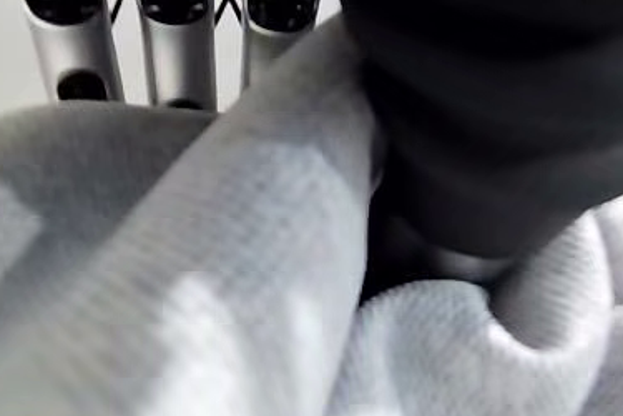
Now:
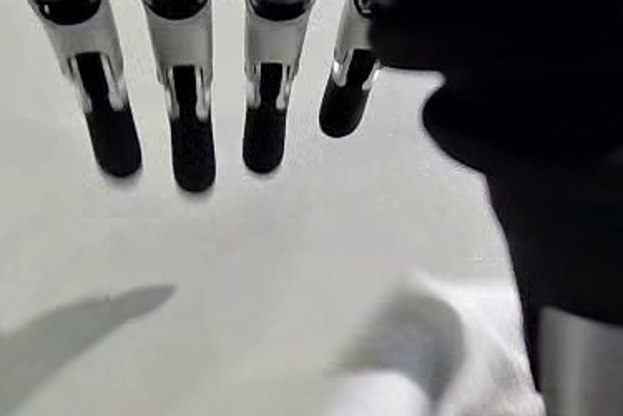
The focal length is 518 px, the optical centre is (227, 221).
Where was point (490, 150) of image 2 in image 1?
on the gripper
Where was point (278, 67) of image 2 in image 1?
moved
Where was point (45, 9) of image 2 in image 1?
on the gripper
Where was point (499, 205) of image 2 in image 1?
on the gripper
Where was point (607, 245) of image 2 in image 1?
on the gripper
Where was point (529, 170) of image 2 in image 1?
on the gripper
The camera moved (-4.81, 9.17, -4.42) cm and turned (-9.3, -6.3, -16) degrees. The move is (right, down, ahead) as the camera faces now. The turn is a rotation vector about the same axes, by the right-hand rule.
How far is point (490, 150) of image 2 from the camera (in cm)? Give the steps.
In image 1: it moves with the camera, so can't triangulate
Depth by eye ~ 6.8 cm
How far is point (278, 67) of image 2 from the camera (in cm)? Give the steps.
In image 1: it moved, so can't triangulate
Depth by eye ~ 14.0 cm
